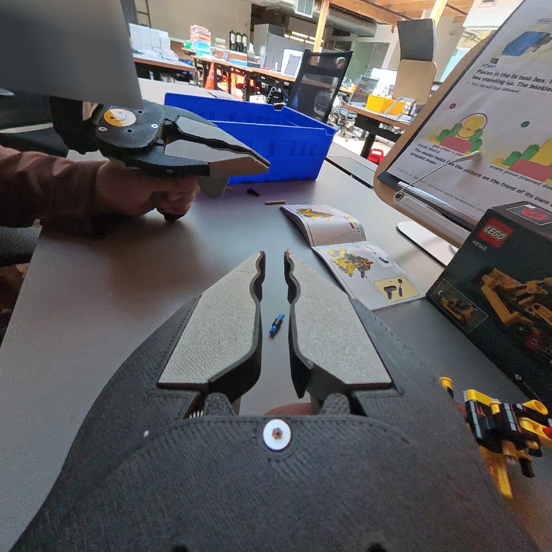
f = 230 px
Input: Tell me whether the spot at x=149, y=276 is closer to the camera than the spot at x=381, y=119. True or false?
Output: true
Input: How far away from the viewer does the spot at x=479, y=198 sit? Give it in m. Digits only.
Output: 0.275
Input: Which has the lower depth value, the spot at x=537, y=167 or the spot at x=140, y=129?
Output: spot at x=140, y=129
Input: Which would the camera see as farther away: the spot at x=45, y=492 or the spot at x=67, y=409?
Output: spot at x=67, y=409
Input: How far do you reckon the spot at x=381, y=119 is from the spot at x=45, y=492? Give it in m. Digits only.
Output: 2.331
